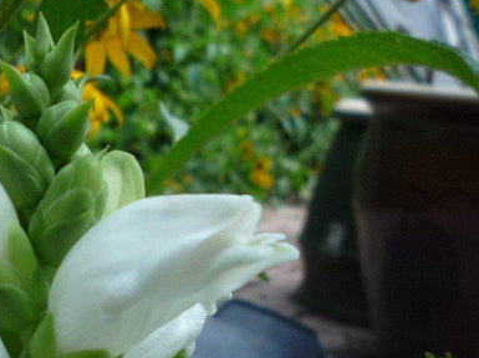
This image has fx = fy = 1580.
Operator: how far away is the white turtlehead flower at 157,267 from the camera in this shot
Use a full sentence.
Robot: The white turtlehead flower at 157,267 appears at a camera distance of 9.0 in.
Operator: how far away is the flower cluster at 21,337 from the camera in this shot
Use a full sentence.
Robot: The flower cluster at 21,337 appears at a camera distance of 9.6 in.
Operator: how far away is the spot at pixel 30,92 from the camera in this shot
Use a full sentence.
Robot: The spot at pixel 30,92 appears at a camera distance of 9.4 in.
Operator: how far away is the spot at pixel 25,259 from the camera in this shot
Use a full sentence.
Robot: The spot at pixel 25,259 appears at a camera distance of 9.4 in.
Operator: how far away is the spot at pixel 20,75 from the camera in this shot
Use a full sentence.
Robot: The spot at pixel 20,75 appears at a camera distance of 9.4 in.
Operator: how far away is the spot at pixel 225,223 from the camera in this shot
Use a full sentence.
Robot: The spot at pixel 225,223 appears at a camera distance of 9.1 in.
